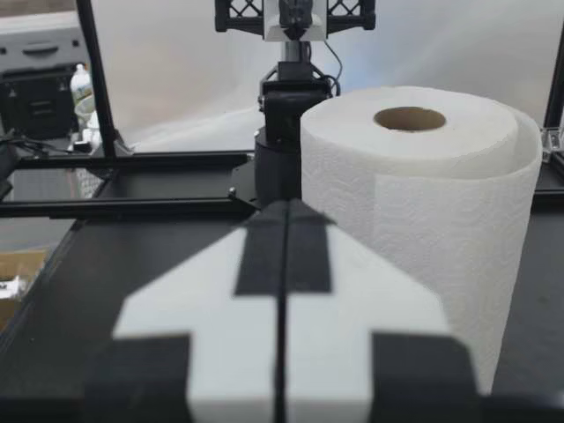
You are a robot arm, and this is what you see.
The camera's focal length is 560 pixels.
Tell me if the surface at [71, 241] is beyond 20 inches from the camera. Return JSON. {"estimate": true}
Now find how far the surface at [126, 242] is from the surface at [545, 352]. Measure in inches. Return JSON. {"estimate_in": 20.4}
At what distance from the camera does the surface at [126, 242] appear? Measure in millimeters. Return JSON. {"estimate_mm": 752}
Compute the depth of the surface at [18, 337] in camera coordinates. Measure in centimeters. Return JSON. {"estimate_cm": 58.6}
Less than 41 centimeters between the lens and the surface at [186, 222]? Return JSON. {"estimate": false}
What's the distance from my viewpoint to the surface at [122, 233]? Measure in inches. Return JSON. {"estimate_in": 30.5}
